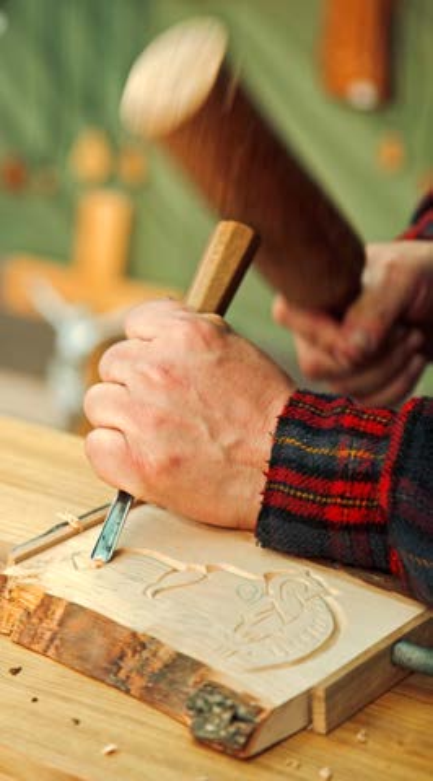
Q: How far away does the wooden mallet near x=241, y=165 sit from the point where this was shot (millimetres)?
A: About 998 millimetres.
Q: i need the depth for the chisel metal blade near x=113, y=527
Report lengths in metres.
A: About 0.969 metres.
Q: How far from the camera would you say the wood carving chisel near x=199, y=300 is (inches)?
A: About 41.4 inches.
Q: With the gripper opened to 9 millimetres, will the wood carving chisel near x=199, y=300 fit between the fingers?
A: No.
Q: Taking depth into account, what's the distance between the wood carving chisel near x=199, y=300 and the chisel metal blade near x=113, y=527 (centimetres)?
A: About 15.5 centimetres.
